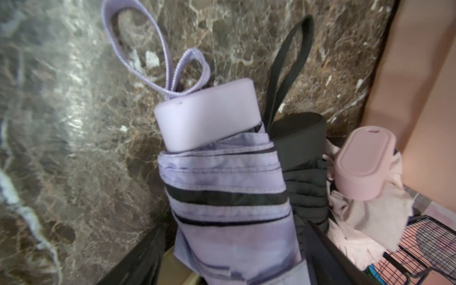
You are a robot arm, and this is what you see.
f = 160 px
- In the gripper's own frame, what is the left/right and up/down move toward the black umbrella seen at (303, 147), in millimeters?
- 45 millimeters right; 39 millimeters up
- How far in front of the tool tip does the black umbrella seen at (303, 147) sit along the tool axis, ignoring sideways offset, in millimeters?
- 30 millimeters
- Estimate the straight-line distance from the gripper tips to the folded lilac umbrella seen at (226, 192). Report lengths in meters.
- 0.033 meters
